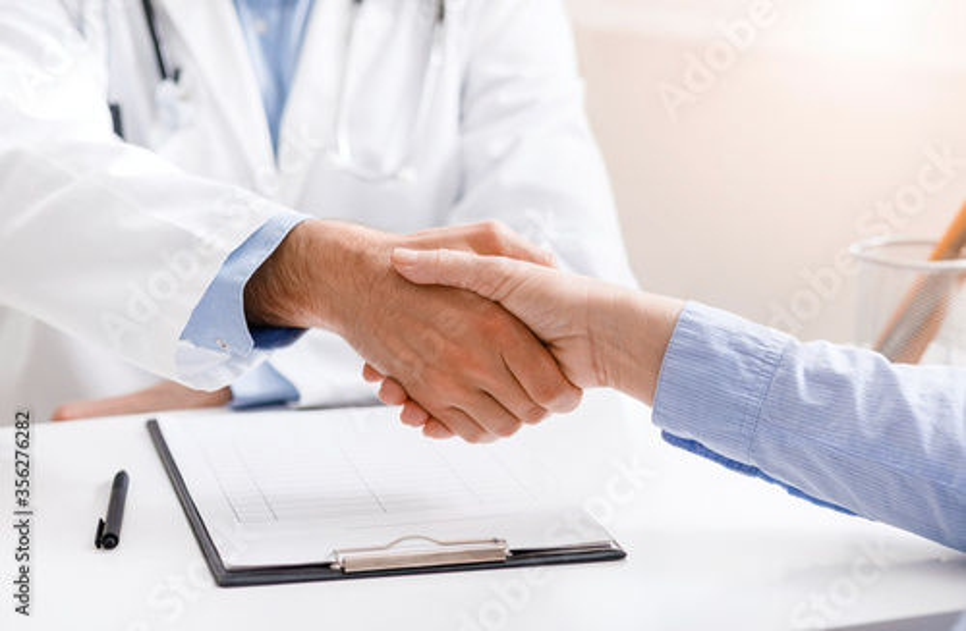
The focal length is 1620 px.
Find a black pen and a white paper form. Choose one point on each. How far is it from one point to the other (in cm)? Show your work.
Black pen: at (114, 514), depth ≈ 88.4 cm
White paper form: at (360, 485), depth ≈ 94.6 cm
Difference across the image ≈ 12.9 cm
Depth difference = 94.6 − 88.4 = 6.2 cm
Total distance = √(difference across the image² + depth difference²) = √(12.9² + 6.2²) = 14.3 cm
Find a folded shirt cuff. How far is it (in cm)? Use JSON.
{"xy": [230, 292], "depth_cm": 98.0}
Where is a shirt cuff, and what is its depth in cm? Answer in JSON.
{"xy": [719, 388], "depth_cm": 88.0}
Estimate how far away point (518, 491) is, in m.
0.945
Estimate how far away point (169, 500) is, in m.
0.921
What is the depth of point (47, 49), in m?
1.223
